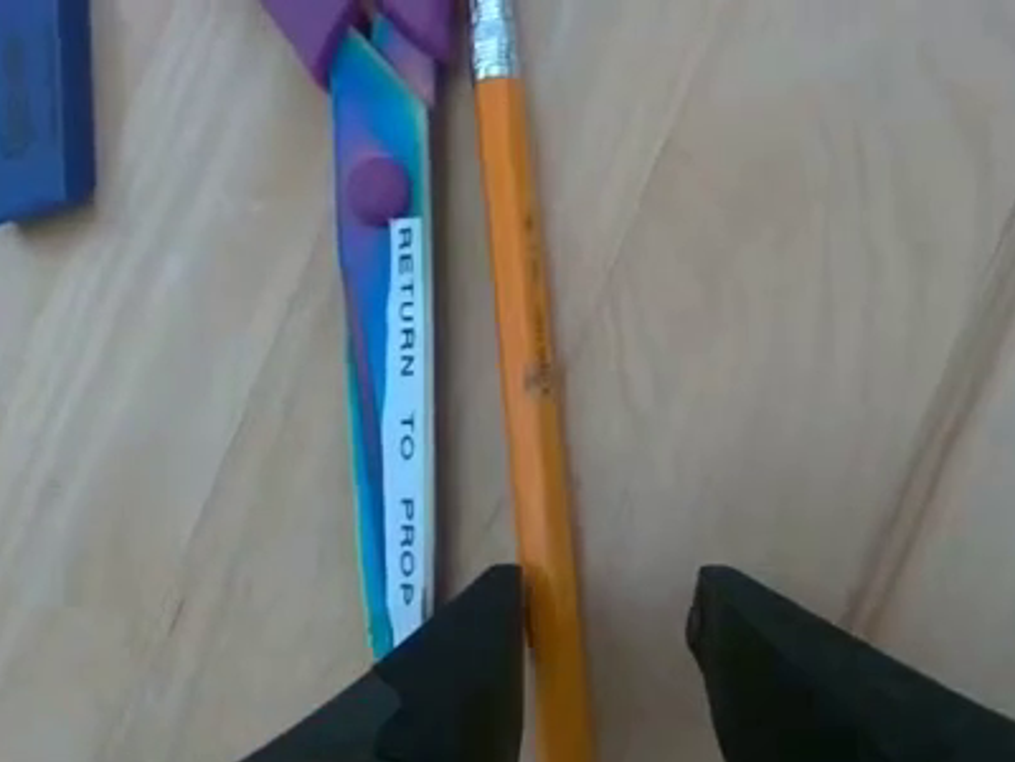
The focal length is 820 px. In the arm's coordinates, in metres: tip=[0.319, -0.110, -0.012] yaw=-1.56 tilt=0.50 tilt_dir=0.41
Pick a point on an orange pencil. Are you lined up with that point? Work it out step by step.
Orange pencil: at (534, 433)
Where the gripper would land: (619, 604)
Offset right in the image ≈ -0.012 m
Offset up in the image ≈ 0.024 m
Image right, in the arm's axes = (cos(yaw), sin(yaw)) = (cos(-1.56), sin(-1.56)) = (0.011, -1.000)
Image up, in the arm's axes = (-sin(yaw), cos(yaw)) = (1.000, 0.011)
Move = offset right · image right + offset up · image up = -0.012 · (0.011, -1.000) + 0.024 · (1.000, 0.011) = (0.024, 0.012) m
Target = tip + move = (0.319, -0.110) + (0.024, 0.012) = (0.343, -0.098) m
Distance to move = √(0.024² + 0.012²) = 0.027 m
Lined up (within 0.02 m)? 0.027 ≥ 0.02, so no
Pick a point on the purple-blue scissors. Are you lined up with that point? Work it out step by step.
Purple-blue scissors: at (381, 379)
Where the gripper would land: (619, 604)
Offset right in the image ≈ -0.034 m
Offset up in the image ≈ 0.032 m
Image right, in the arm's axes = (cos(yaw), sin(yaw)) = (cos(-1.56), sin(-1.56)) = (0.011, -1.000)
Image up, in the arm's axes = (-sin(yaw), cos(yaw)) = (1.000, 0.011)
Move = offset right · image right + offset up · image up = -0.034 · (0.011, -1.000) + 0.032 · (1.000, 0.011) = (0.032, 0.034) m
Target = tip + move = (0.319, -0.110) + (0.032, 0.034) = (0.351, -0.076) m
Distance to move = √(0.032² + 0.034²) = 0.047 m
Lined up (within 0.02 m)? 0.047 ≥ 0.02, so no
